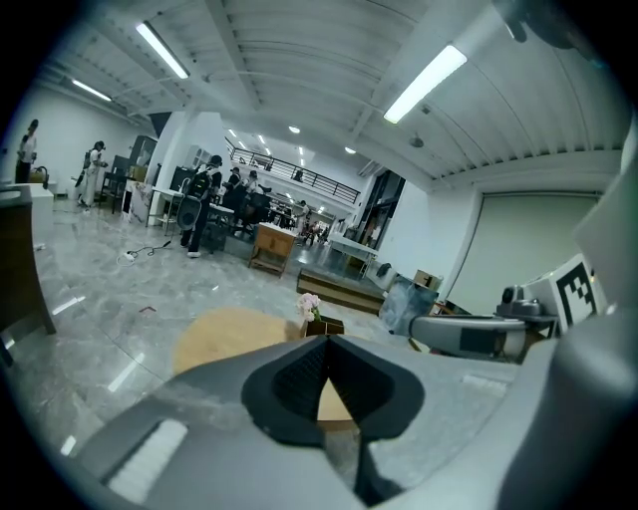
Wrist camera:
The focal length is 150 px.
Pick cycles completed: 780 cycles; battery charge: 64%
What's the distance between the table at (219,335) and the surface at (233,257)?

About 2.19 m

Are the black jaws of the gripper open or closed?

Nearly closed

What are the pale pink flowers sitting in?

A small brown box-like holder

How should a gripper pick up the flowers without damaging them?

Hold the base gently, avoiding the petals

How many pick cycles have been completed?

780 pick cycles have been completed.

